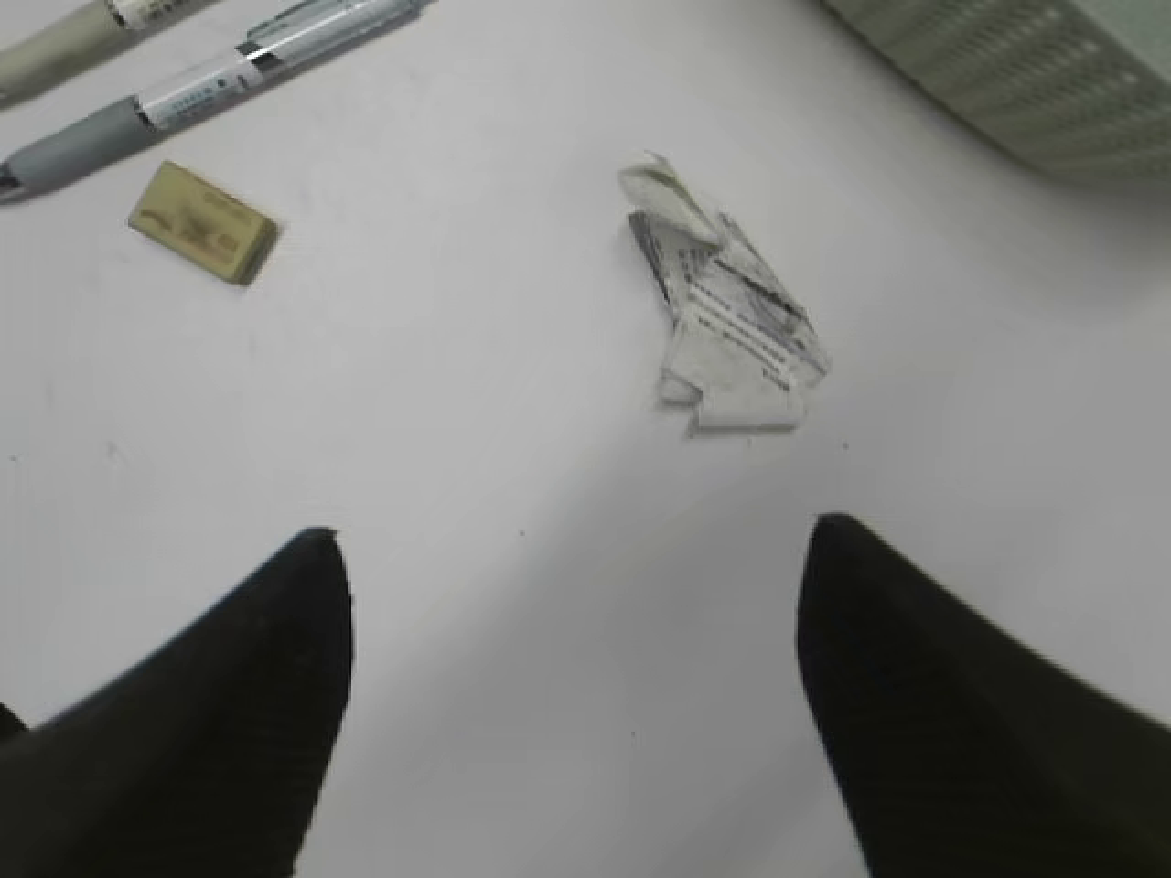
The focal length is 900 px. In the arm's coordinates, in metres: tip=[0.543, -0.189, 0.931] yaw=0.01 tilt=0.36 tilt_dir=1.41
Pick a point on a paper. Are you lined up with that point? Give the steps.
Paper: at (745, 364)
Where the gripper would land: (539, 453)
Gap right in the image ≈ 0.062 m
Gap up in the image ≈ 0.026 m
Image right, in the arm's axes = (cos(yaw), sin(yaw)) = (cos(0.01), sin(0.01)) = (1.000, 0.010)
Image up, in the arm's axes = (-sin(yaw), cos(yaw)) = (-0.010, 1.000)
Move = gap right × image right + gap up × image up = 0.062 × (1.000, 0.010) + 0.026 × (-0.010, 1.000) = (0.062, 0.027) m
Target = tip + move = (0.543, -0.189) + (0.062, 0.027) = (0.605, -0.162) m
Length of the move = √(0.062² + 0.027²) = 0.068 m
Lined up (within 0.02 m)? 0.068 ≥ 0.02, so no
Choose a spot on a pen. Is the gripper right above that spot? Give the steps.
Pen: at (315, 28)
Where the gripper would land: (539, 453)
Gap right in the image ≈ -0.061 m
Gap up in the image ≈ 0.122 m
Image right, in the arm's axes = (cos(yaw), sin(yaw)) = (cos(0.01), sin(0.01)) = (1.000, 0.010)
Image up, in the arm's axes = (-sin(yaw), cos(yaw)) = (-0.010, 1.000)
Move = gap right × image right + gap up × image up = -0.061 × (1.000, 0.010) + 0.122 × (-0.010, 1.000) = (-0.062, 0.121) m
Target = tip + move = (0.543, -0.189) + (-0.062, 0.121) = (0.481, -0.068) m
Length of the move = √((-0.062)² + 0.121²) = 0.136 m
Lined up (within 0.02 m)? 0.136 ≥ 0.02, so no
